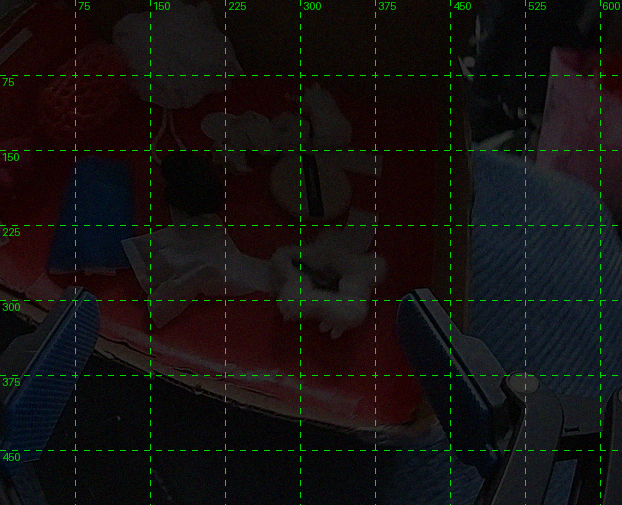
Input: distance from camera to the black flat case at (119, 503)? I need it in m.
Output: 0.120
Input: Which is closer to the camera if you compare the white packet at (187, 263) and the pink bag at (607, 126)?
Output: white packet
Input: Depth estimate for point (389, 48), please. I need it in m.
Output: 0.294
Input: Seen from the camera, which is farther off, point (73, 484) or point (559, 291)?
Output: point (559, 291)
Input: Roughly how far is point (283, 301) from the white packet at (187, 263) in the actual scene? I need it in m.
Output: 0.054
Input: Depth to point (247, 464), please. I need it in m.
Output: 0.192
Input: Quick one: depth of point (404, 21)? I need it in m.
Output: 0.272
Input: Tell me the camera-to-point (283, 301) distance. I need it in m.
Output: 0.223
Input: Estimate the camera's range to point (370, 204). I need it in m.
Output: 0.284
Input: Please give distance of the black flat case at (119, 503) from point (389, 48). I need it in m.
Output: 0.325
